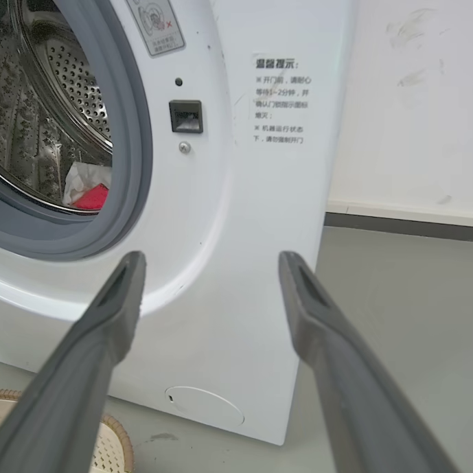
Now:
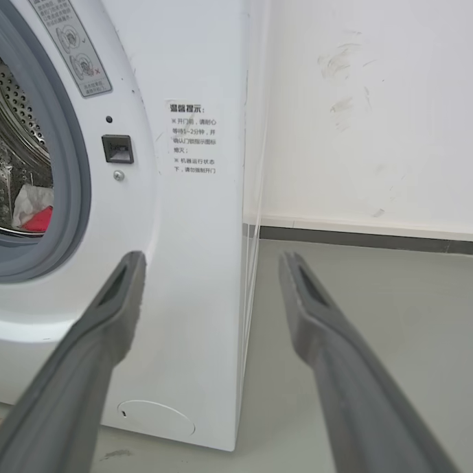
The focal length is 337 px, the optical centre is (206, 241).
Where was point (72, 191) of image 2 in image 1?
[132, 163]
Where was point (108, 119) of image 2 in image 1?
[178, 82]
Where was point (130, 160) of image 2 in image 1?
[199, 130]
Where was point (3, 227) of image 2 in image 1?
[54, 204]
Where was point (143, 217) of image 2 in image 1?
[208, 195]
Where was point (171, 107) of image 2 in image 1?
[258, 62]
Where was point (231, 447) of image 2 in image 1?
[280, 442]
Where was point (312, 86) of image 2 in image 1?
[378, 57]
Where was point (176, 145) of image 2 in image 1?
[258, 110]
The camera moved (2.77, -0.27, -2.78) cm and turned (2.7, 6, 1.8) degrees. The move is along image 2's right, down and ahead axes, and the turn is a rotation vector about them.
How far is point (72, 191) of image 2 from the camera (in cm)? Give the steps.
In image 1: (132, 163)
Lens distortion: small
Without the rotation = (132, 163) rotated by (-2.7, -6, -1.8) degrees = (93, 180)
Disparity in x = 93 - 72 = 21 px
Pixels from centre = 93 - 206 = -113 px
Depth = (focal length × move right - pixels from centre × move ahead) / disparity = (337 × 2.77 - (-113) × (-2.78)) / 21 = (933.49 - 314.14) / 21 = 619.35 / 21 = 29.5 cm
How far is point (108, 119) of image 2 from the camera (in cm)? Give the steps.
In image 1: (178, 82)
Lens distortion: small
Without the rotation = (178, 82) rotated by (-2.7, -6, -1.8) degrees = (138, 100)
Disparity in x = 138 - 108 = 30 px
Pixels from centre = 138 - 206 = -68 px
Depth = (focal length × move right - pixels from centre × move ahead) / disparity = (337 × 2.77 - (-68) × (-2.78)) / 30 = (933.49 - 189.04) / 30 = 744.45 / 30 = 24.8 cm
